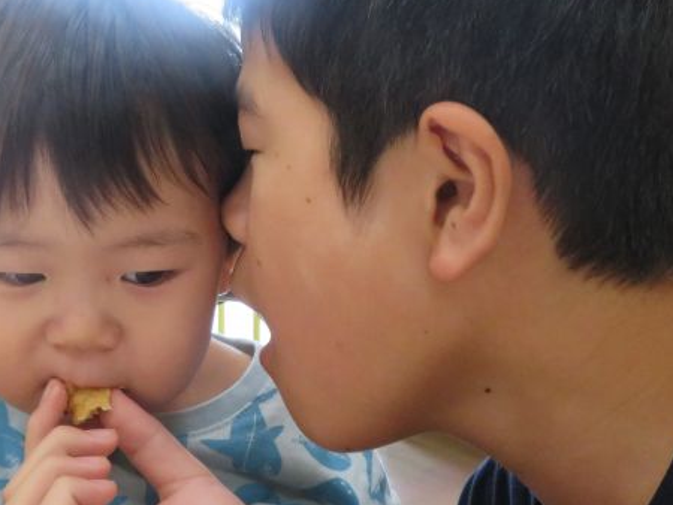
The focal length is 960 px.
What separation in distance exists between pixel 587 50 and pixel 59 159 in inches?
15.3

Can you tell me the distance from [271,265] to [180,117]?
157 mm

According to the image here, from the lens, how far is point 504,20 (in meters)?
0.62

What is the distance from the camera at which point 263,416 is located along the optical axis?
91cm

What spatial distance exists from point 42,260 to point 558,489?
42 cm

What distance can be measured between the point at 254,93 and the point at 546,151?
0.22 m

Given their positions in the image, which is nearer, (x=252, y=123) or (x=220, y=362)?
(x=252, y=123)

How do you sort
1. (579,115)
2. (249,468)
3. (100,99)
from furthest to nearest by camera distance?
(249,468) > (100,99) > (579,115)

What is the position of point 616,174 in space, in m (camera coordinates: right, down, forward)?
(0.18, -0.05, 0.65)

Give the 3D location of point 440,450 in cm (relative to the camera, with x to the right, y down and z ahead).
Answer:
(32, 62, 311)

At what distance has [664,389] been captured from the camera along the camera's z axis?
678 mm

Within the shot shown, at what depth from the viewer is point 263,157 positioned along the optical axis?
0.71 m

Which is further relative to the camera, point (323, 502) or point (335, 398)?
point (323, 502)

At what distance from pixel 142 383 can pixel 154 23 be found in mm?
303

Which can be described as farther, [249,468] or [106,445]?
[249,468]

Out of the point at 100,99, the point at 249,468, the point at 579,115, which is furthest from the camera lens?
the point at 249,468

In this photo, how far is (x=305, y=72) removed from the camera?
67 centimetres

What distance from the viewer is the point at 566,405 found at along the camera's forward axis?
70 cm

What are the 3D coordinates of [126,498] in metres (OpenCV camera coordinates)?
(-0.20, 0.23, 0.88)

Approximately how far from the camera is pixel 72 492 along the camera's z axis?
642mm

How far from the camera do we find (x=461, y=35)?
623mm

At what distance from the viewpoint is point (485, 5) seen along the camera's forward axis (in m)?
0.62

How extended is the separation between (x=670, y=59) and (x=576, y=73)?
0.23ft
